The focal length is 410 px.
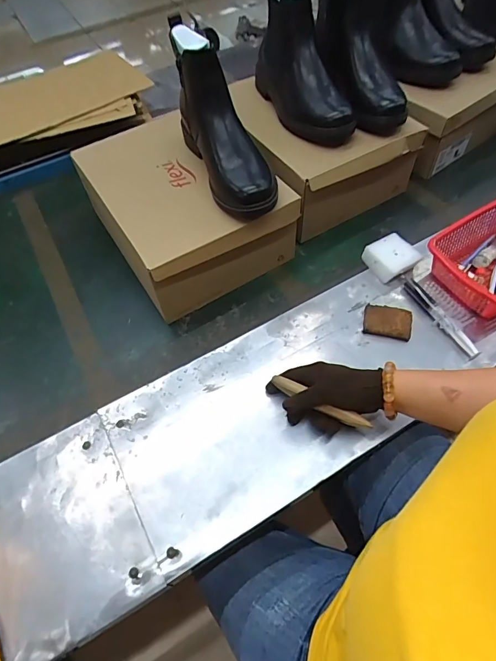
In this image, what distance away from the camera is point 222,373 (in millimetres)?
583

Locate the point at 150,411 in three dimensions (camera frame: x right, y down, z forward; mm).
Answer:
(-131, 110, 558)

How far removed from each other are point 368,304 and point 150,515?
415 mm

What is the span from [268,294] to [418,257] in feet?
0.787

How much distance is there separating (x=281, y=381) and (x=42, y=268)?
1.608ft

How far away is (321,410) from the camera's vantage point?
0.512 meters

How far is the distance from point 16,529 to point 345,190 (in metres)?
0.671

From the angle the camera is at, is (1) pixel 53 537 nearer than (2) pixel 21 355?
Yes

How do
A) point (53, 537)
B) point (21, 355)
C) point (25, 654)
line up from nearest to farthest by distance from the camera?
point (25, 654)
point (53, 537)
point (21, 355)

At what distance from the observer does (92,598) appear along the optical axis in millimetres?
450

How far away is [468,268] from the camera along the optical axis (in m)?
0.643

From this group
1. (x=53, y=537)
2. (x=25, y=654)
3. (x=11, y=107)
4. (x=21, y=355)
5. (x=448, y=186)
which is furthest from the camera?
(x=11, y=107)

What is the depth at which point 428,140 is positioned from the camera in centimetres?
71.2

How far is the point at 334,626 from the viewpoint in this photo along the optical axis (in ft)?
1.350

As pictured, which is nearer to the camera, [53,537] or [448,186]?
[53,537]

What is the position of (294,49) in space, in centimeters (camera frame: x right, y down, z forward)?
(7.6, -46.2, 66.1)

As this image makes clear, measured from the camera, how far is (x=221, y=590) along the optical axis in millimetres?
541

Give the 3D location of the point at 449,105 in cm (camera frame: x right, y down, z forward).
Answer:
(34.9, -39.0, 70.2)

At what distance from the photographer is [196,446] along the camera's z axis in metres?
0.530

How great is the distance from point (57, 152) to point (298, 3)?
21.45 inches

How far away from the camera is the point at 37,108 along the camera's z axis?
109.2 centimetres

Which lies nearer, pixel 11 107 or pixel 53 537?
pixel 53 537

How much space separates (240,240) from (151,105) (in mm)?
634
